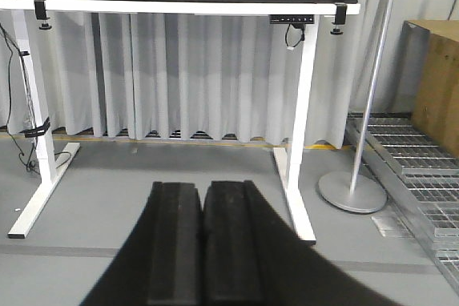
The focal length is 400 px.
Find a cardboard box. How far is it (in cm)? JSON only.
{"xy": [435, 86], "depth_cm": 175.9}
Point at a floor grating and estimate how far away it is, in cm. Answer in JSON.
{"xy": [419, 175], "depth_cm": 156.0}
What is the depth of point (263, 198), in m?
0.107
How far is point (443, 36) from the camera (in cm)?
169.6
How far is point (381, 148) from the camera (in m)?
1.737
